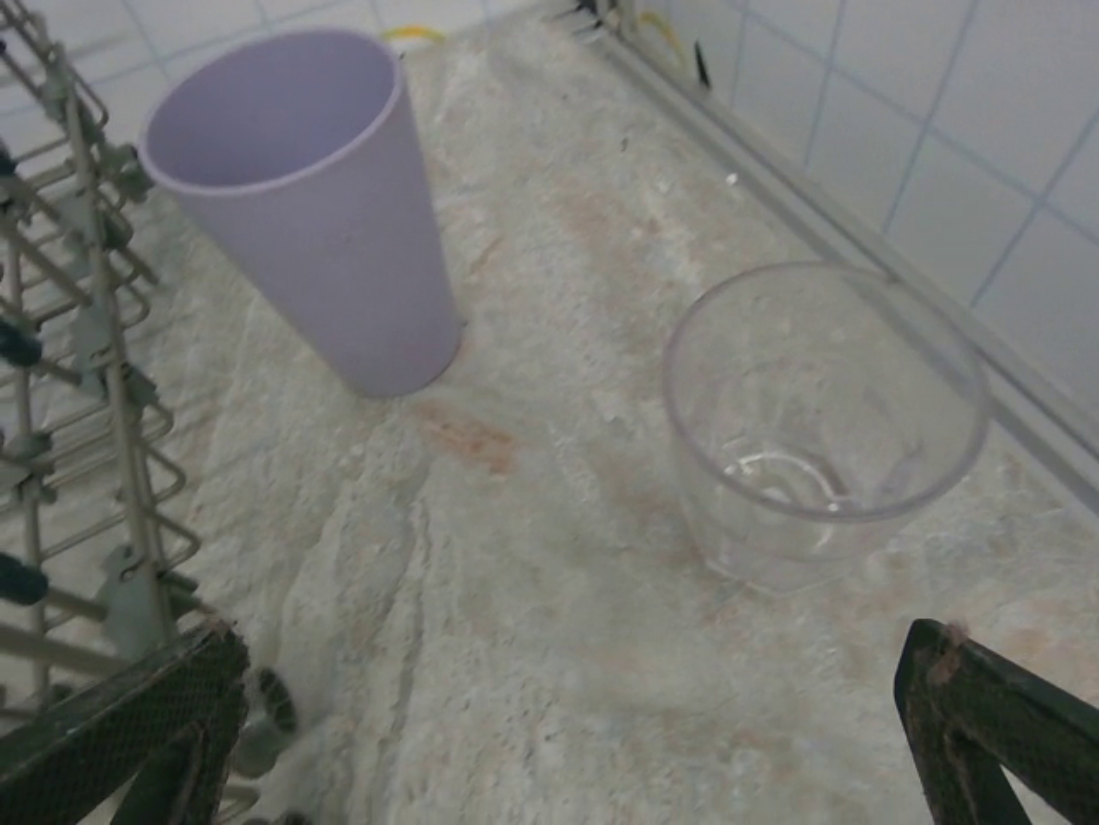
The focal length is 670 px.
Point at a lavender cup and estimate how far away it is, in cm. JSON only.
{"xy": [309, 207], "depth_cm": 20.0}
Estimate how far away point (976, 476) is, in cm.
25.1
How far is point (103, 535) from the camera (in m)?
0.285
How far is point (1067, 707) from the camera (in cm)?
6.6
